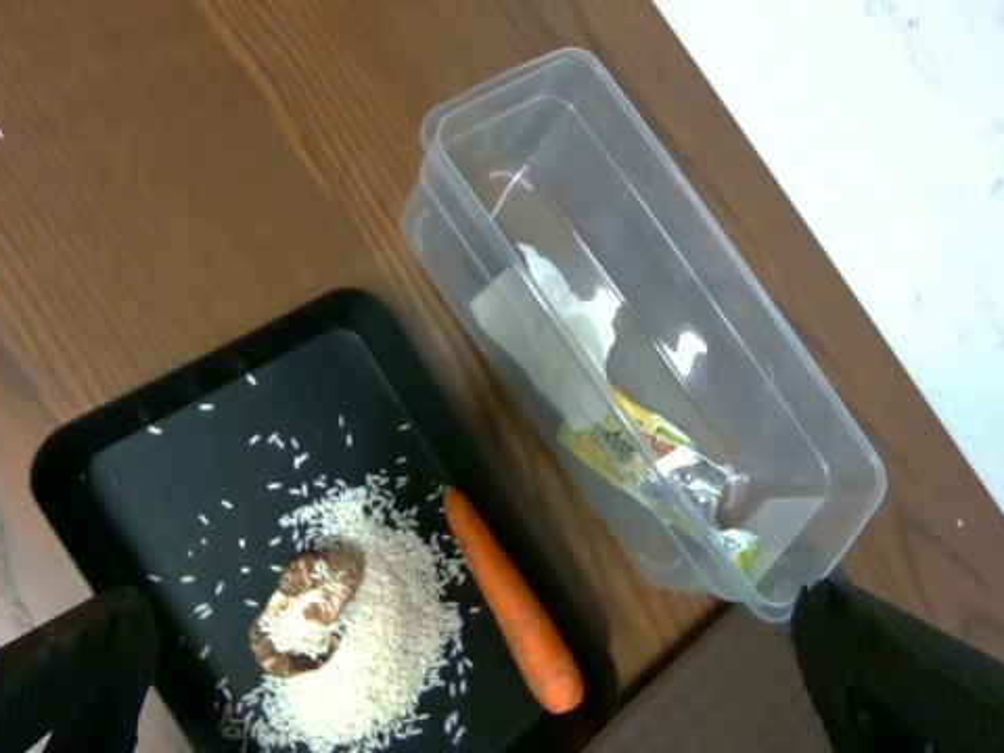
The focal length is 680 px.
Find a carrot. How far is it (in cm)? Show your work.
Position in the image: (540, 651)
Endpoints: (459, 492), (570, 710)
Size in pixels = sqrt((570 - 459)^2 + (710 - 492)^2) = 245 px
Actual size: about 13.1 cm
Depth = focal length * actual size / size in pixels = 680 * 13.1 / 245 = 36.4 cm
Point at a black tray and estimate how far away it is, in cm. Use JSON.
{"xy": [126, 480], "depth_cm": 34.0}
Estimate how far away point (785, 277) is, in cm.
55.5
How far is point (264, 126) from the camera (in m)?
0.416
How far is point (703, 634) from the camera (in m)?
0.439
